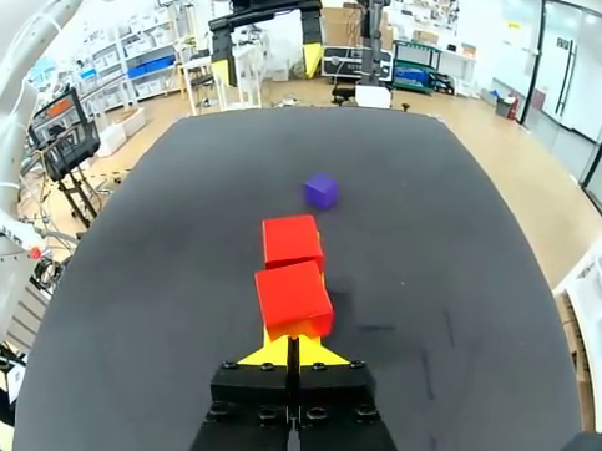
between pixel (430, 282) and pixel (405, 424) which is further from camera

pixel (430, 282)

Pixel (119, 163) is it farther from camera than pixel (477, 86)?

No.

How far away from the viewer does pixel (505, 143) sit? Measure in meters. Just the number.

2.22

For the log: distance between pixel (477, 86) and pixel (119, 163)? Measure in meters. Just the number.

5.33

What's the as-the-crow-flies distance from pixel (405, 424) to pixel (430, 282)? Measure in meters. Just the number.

0.15

